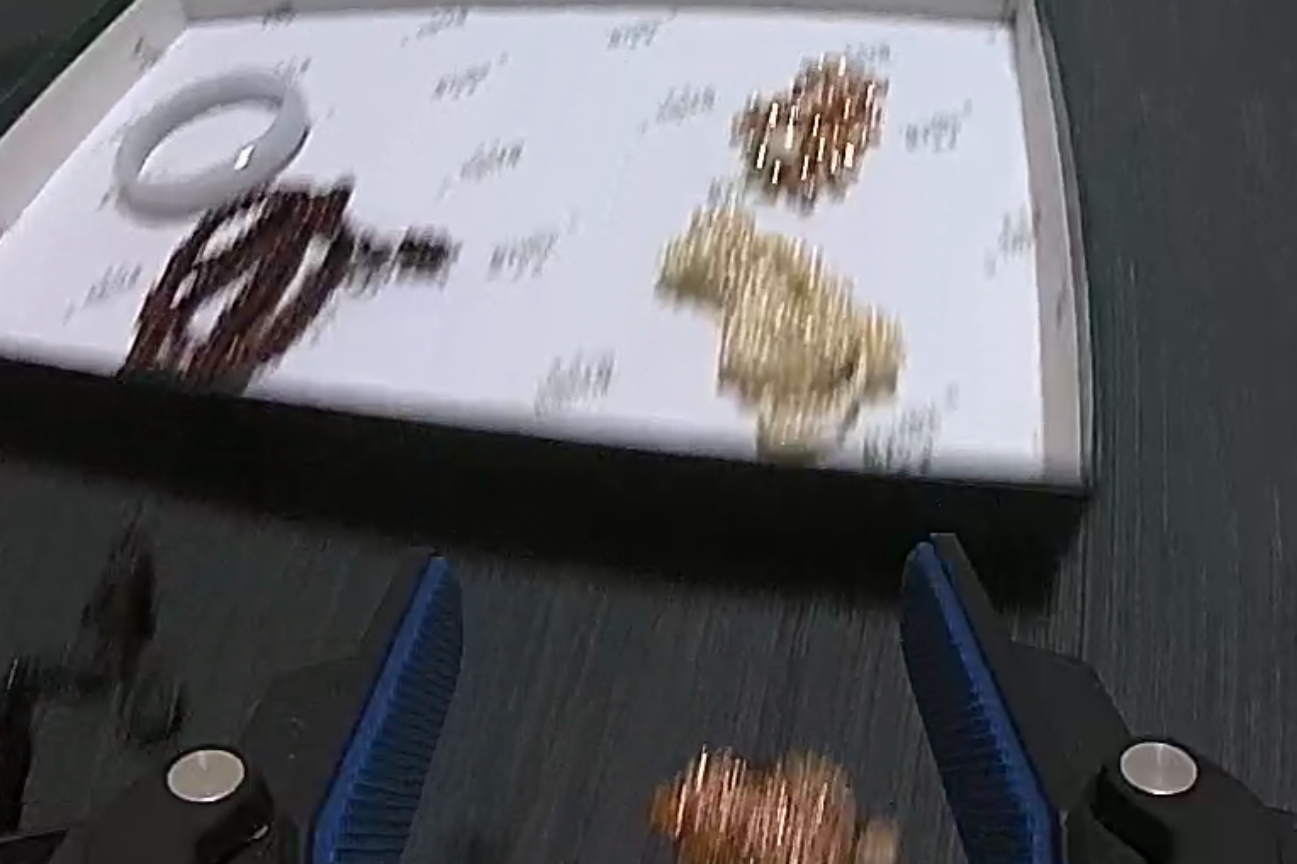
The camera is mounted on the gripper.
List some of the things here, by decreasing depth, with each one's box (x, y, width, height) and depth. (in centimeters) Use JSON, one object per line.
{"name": "white bangle", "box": [114, 70, 197, 149], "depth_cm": 29.8}
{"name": "gold jewelry", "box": [733, 56, 151, 153], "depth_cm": 27.3}
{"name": "copper beaded bracelet", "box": [124, 180, 331, 205], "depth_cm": 25.8}
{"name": "gold jewelry", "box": [659, 207, 246, 246], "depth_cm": 22.1}

